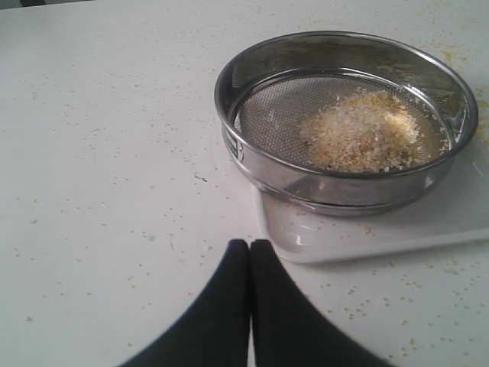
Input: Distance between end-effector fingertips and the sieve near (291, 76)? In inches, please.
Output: 12.2 in.
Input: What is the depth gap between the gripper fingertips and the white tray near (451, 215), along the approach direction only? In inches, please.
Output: 6.0 in.
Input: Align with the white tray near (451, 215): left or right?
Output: Right.
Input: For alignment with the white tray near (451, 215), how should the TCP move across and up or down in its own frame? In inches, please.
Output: Right by 6.0 in / down by 2.4 in.
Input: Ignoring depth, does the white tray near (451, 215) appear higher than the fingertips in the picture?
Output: Yes.
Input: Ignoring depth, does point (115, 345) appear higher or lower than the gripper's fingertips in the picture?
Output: Lower.
